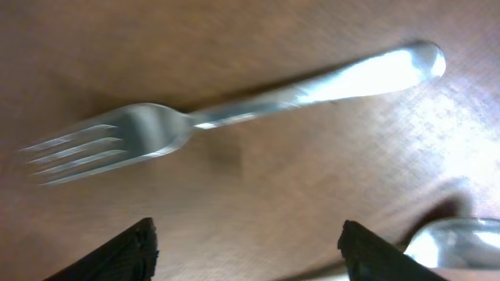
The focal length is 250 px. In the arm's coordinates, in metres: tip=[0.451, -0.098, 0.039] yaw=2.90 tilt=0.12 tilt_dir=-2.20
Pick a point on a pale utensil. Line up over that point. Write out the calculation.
Pale utensil: at (141, 131)
Spot straight below the gripper: (244, 176)
Gap right in the image ≈ -0.051 m
Gap up in the image ≈ 0.027 m
Image right, in the arm's axes = (cos(yaw), sin(yaw)) = (cos(2.90), sin(2.90)) = (-0.971, 0.239)
Image up, in the arm's axes = (-sin(yaw), cos(yaw)) = (-0.239, -0.971)
Move = gap right · image right + gap up · image up = -0.051 · (-0.971, 0.239) + 0.027 · (-0.239, -0.971) = (0.043, -0.038) m
New position = tip + move = (0.451, -0.098) + (0.043, -0.038) = (0.494, -0.136) m
Length of the move = √(0.043² + (-0.038)²) = 0.057 m
Lined up to begin with (within 0.02 m)? 0.057 ≥ 0.02, so no
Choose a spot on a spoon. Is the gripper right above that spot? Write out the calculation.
Spoon: at (455, 243)
Spot straight below the gripper: (244, 176)
Gap right in the image ≈ 0.130 m
Gap up in the image ≈ -0.046 m
Image right, in the arm's axes = (cos(yaw), sin(yaw)) = (cos(2.90), sin(2.90)) = (-0.971, 0.239)
Image up, in the arm's axes = (-sin(yaw), cos(yaw)) = (-0.239, -0.971)
Move = gap right · image right + gap up · image up = 0.130 · (-0.971, 0.239) + (-0.046) · (-0.239, -0.971) = (-0.115, 0.076) m
New position = tip + move = (0.451, -0.098) + (-0.115, 0.076) = (0.336, -0.022) m
Length of the move = √((-0.115)² + 0.076²) = 0.138 m
Lined up (within 0.02 m)? 0.138 ≥ 0.02, so no
